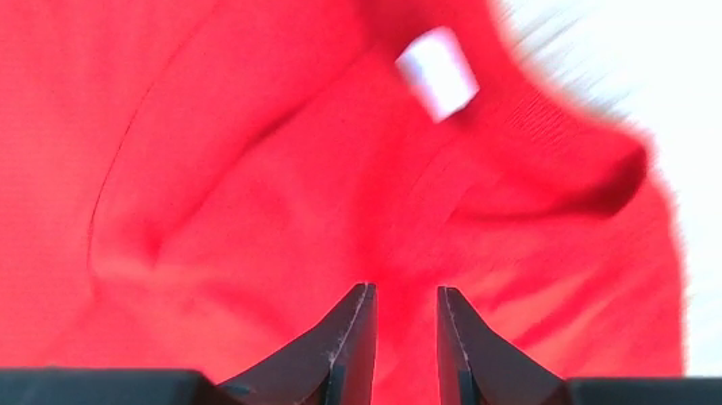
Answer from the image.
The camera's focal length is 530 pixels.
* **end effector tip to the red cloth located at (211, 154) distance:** 12 cm
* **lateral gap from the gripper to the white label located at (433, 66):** 1 cm to the right
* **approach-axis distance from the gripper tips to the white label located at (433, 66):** 7 cm
